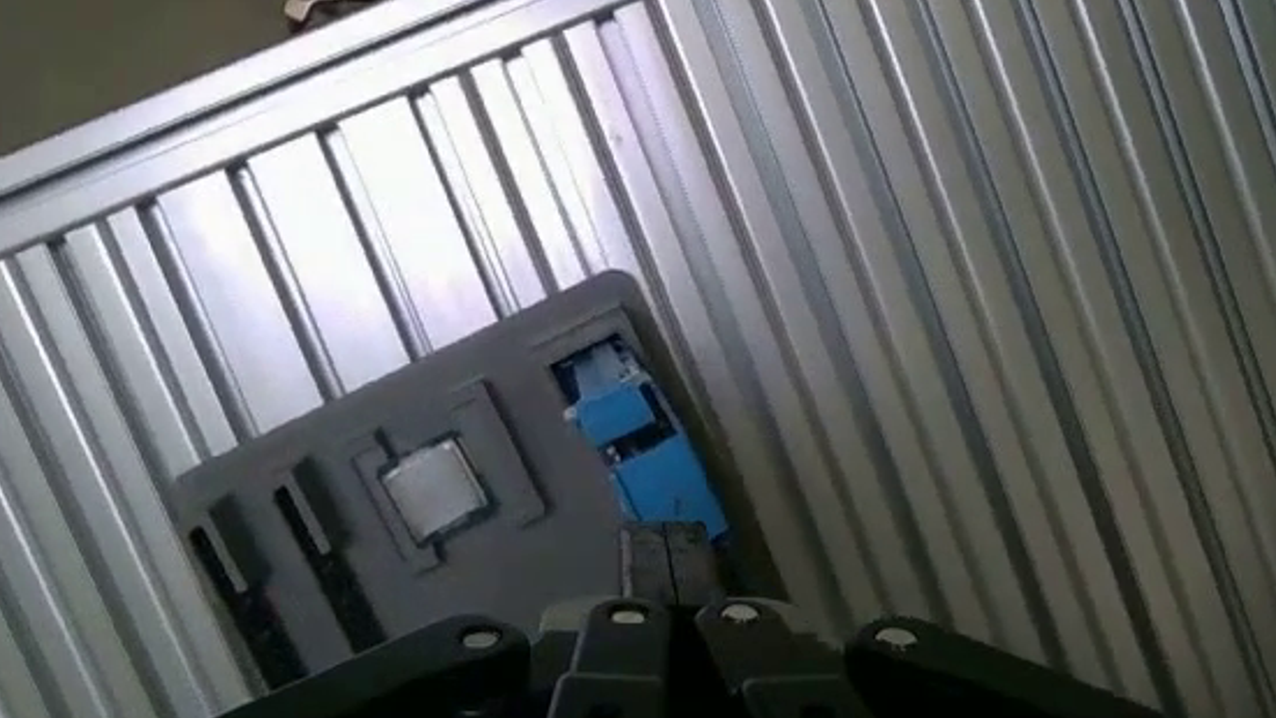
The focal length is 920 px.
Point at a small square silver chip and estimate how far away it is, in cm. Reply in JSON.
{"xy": [436, 489], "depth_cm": 35.6}
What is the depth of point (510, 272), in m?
0.368
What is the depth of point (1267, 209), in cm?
37.6
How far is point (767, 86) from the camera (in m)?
0.366
